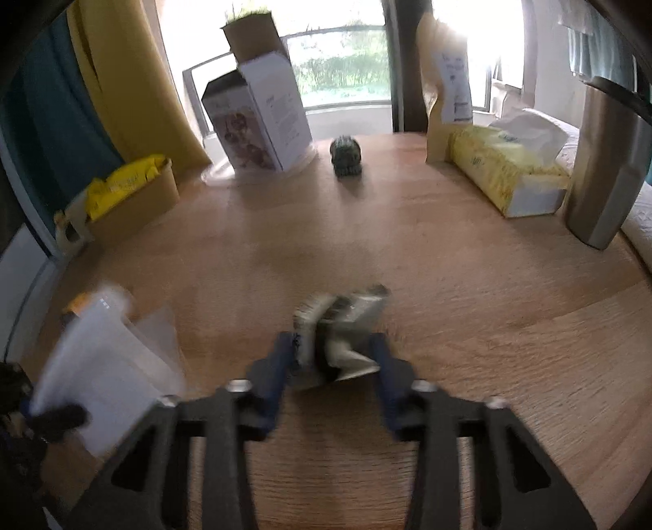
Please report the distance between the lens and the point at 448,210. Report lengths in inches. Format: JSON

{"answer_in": 8.1}

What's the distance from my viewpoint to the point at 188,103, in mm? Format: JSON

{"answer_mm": 1411}

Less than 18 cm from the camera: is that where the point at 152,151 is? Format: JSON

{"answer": false}

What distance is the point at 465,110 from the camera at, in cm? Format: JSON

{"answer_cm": 22.3}

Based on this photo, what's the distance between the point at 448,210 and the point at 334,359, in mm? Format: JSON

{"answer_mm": 176}

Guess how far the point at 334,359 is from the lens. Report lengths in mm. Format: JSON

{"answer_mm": 103}

